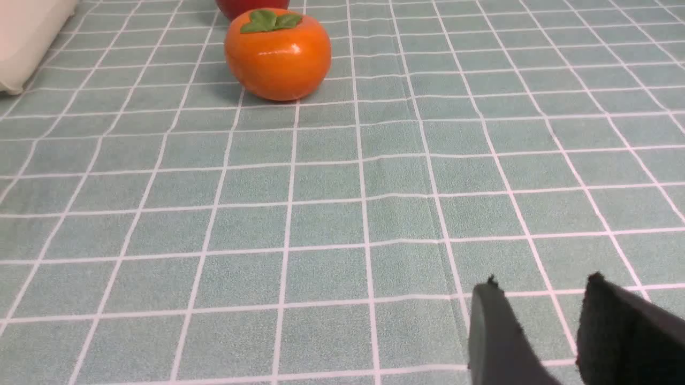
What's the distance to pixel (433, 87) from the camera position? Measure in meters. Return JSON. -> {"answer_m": 0.429}
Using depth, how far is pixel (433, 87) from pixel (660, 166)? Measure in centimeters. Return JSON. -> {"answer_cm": 18.5}
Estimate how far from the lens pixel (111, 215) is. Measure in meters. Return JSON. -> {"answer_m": 0.328}
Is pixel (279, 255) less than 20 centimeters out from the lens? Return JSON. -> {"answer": false}
